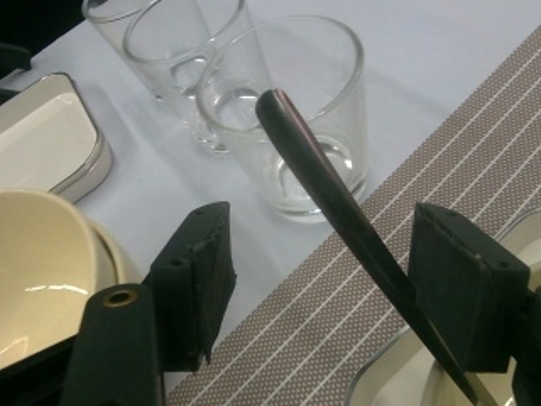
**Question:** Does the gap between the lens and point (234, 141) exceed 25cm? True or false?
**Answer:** False

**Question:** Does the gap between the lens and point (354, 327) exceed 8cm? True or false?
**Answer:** True

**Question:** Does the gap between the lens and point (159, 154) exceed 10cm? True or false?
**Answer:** True

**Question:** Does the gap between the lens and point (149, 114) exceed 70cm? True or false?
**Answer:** False

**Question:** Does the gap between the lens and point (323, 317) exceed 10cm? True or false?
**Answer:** True

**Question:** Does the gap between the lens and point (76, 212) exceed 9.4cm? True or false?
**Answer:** True

